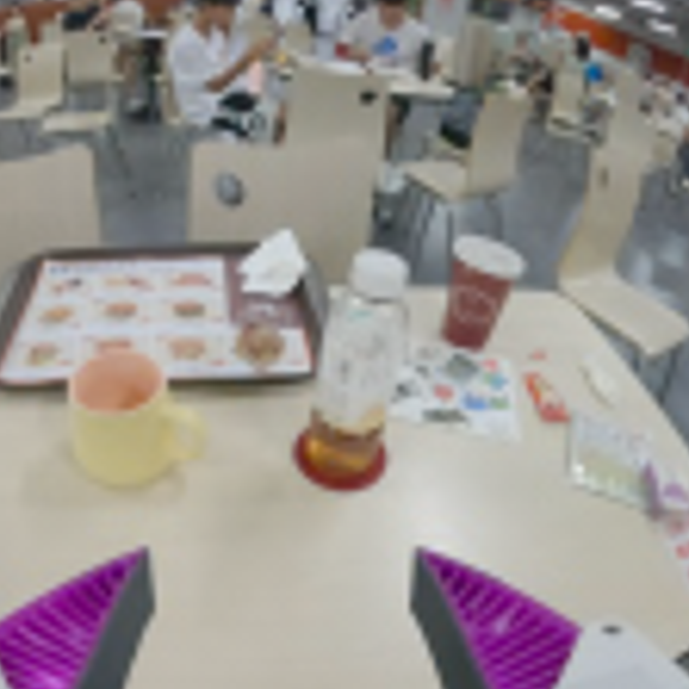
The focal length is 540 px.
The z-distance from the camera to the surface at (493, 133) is 195.7 cm.
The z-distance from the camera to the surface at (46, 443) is 46.0 cm.
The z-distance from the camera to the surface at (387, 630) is 37.5 cm.
